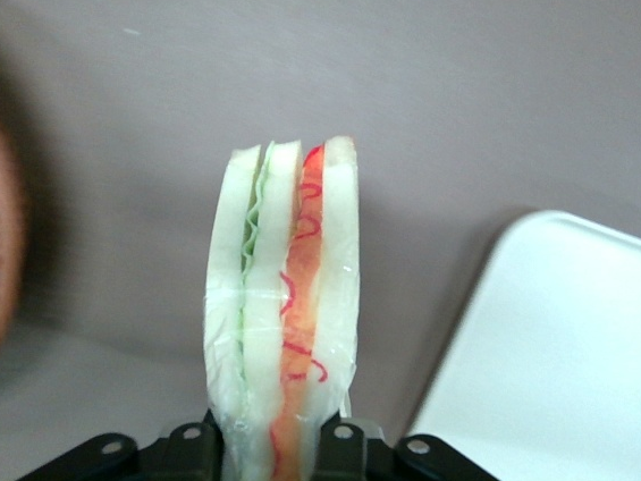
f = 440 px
Operator: I want the one farther from the camera, the surface at [599, 369] or the surface at [300, 66].
Robot: Looks like the surface at [599, 369].
Operator: Tell me how far into the scene the surface at [7, 233] sits, measured from the camera. Answer in millimetres.
Robot: The depth is 215 mm.
Operator: Quick check: how far is the surface at [7, 233] from the surface at [33, 279], in millimetres?
Robot: Best guess: 77 mm.
Operator: Report the depth difference of the surface at [433, 292] with respect to the surface at [237, 344]. Answer in millimetres.
Robot: 162 mm.
